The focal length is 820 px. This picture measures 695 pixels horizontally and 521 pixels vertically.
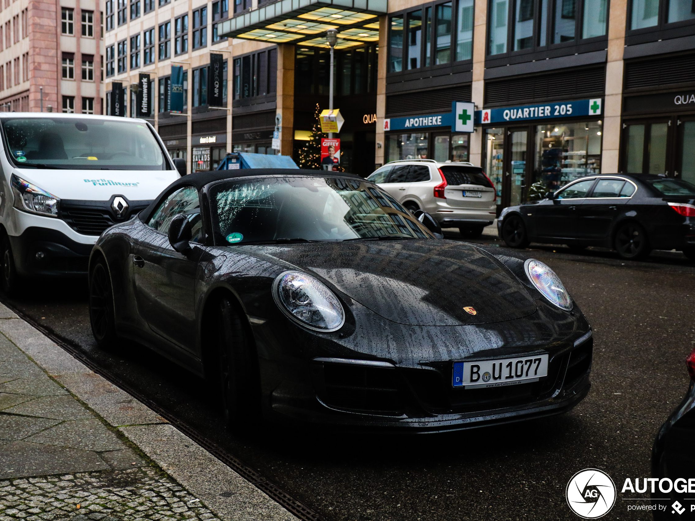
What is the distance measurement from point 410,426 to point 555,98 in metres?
21.9

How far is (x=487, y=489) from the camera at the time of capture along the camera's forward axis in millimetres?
3199

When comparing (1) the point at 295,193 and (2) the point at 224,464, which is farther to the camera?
(1) the point at 295,193

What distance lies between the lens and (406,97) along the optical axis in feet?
98.9

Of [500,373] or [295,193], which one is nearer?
[500,373]

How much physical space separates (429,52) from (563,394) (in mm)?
26813

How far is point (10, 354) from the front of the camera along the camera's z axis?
206 inches

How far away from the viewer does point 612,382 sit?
4887 millimetres

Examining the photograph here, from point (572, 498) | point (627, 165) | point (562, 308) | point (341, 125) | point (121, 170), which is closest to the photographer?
point (572, 498)

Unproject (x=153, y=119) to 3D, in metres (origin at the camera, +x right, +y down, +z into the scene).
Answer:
(-12.96, -9.44, 55.20)

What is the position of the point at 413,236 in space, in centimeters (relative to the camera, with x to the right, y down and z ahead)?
(38, -14, 475)

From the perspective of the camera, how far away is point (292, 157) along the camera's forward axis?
38.4 metres

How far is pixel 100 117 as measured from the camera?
914cm

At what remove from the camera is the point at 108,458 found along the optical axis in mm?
3386

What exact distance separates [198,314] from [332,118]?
2309 centimetres

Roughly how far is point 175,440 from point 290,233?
4.34ft

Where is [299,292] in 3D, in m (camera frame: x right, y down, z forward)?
(-0.20, 0.14, 3.54)

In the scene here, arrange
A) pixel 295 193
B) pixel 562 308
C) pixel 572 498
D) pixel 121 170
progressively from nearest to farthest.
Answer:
pixel 572 498 < pixel 562 308 < pixel 295 193 < pixel 121 170

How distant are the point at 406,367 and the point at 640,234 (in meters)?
11.0

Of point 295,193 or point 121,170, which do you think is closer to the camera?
point 295,193

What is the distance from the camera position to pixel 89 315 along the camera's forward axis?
6.46m

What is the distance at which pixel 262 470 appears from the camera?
347 cm

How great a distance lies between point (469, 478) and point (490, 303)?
2.52 feet
